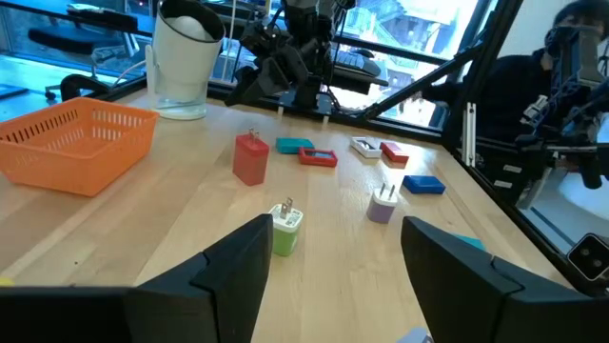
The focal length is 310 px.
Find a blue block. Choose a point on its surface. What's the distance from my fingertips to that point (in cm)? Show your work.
Where the fingertips would meet: at (335, 228), depth ≈ 11.0 cm
Blue block: at (422, 185), depth ≈ 50.0 cm
Forward = object depth - fingertip depth = 50.0 - 11.0 = 39.0 cm
Right of the fingertips ≈ 17.6 cm
Down from the fingertips ≈ -0.2 cm
Total distance = √(forward² + right² + down²) = √(39.0² + 17.6² + (-0.2)²) = 42.8 cm
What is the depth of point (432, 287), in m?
0.084
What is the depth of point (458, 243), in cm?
8.2
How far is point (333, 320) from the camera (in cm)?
25.9
